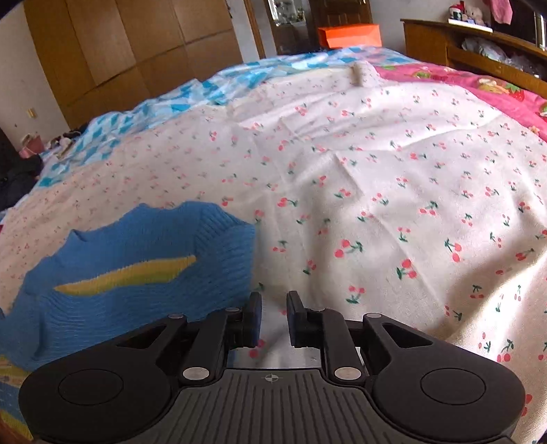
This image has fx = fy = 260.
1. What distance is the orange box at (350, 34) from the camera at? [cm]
84.5
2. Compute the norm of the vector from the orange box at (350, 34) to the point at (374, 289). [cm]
112.0
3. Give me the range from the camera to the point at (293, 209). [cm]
22.8
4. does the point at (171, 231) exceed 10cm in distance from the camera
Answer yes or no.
Yes.
